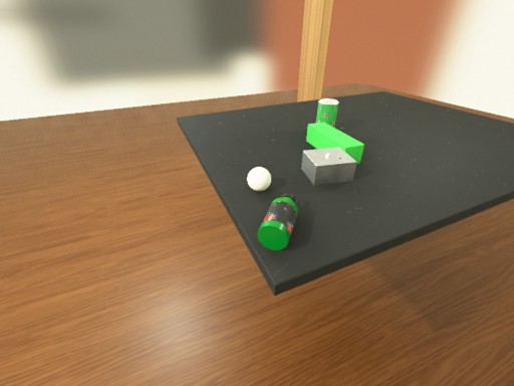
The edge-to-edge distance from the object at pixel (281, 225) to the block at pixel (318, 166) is 12.0cm.
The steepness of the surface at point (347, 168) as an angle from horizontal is 89 deg.
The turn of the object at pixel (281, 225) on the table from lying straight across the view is 71 deg.
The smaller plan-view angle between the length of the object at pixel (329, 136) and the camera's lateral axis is 71 deg.
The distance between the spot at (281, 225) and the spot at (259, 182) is 17.4cm.
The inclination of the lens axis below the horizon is 33 deg.
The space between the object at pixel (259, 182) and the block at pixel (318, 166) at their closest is 11.0cm.
